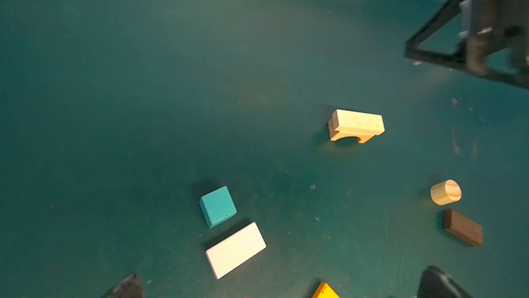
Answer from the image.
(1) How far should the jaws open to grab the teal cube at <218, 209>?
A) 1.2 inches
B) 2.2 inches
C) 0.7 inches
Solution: A
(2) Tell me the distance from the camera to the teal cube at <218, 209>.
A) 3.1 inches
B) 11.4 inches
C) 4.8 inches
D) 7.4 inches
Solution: B
